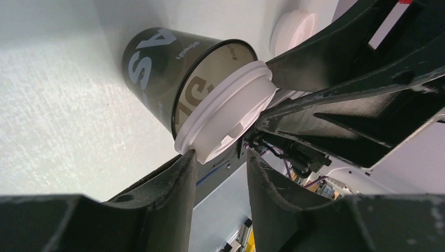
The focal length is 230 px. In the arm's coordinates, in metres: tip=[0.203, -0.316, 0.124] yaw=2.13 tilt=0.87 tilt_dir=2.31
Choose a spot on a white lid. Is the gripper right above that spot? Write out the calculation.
White lid: at (225, 113)
Where the gripper would land: (125, 90)
Error right in the picture ≈ 0.002 m
Error up in the picture ≈ 0.034 m (as if seen from straight overhead; perspective puts the point's pixel below the landing spot)
Picture right, in the arm's axes = (cos(yaw), sin(yaw)) = (cos(2.13), sin(2.13)) = (-0.531, 0.848)
Picture up, in the arm's axes = (-sin(yaw), cos(yaw)) = (-0.848, -0.531)
Move = error right * picture right + error up * picture up = 0.002 * (-0.531, 0.848) + 0.034 * (-0.848, -0.531) = (-0.030, -0.016) m
Target = tip + move = (0.203, -0.316) + (-0.030, -0.016) = (0.173, -0.332) m
Distance to move = sqrt((-0.030)^2 + (-0.016)^2) = 0.034 m
Lined up (within 0.02 m)? 0.034 >= 0.02, so no
